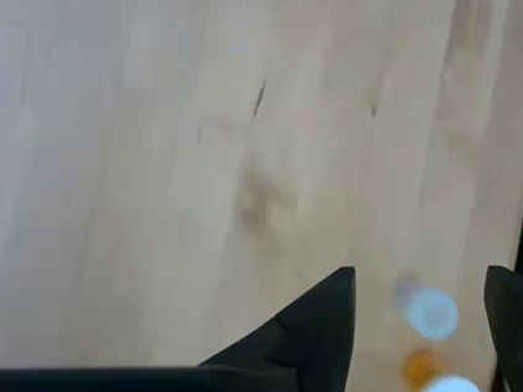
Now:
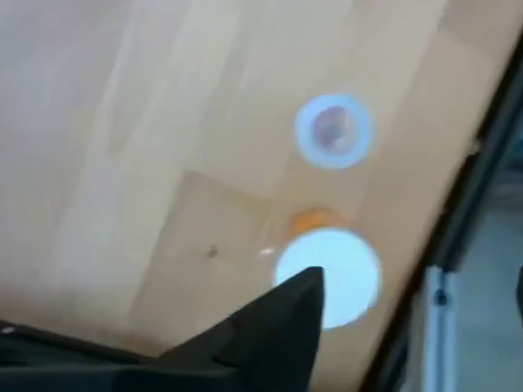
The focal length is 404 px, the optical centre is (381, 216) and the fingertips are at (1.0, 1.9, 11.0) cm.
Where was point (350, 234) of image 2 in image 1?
[459, 379]
